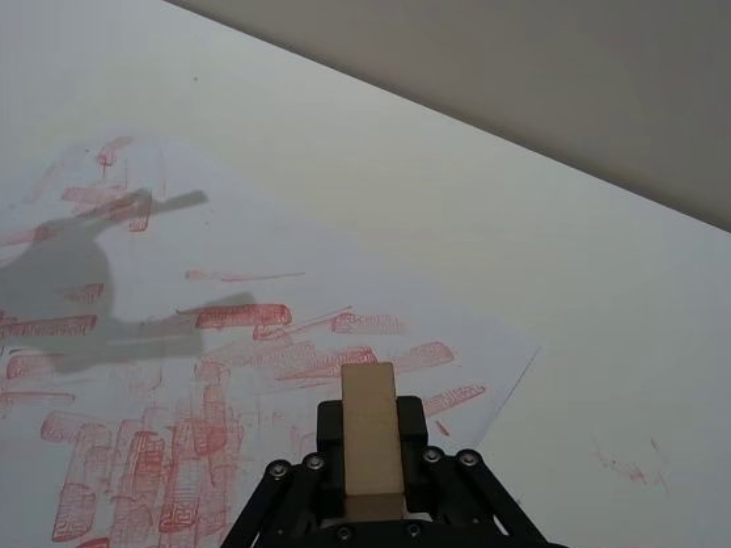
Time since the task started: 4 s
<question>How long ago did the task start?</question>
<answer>The task started 4 seconds ago.</answer>
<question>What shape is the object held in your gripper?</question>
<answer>a rectangular block</answer>
<question>Are the camera and the paper at (x=202, y=349) less than 100 mm apart?</question>
<answer>No.</answer>
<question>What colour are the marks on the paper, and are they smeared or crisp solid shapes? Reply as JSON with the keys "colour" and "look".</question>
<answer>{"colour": "red", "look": "smeared"}</answer>
<question>Is the camera more than 500 mm away from point (x=32, y=378)?</question>
<answer>No.</answer>
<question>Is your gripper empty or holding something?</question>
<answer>Your gripper is holding a tan, wood-coloured piece between its fingers.</answer>
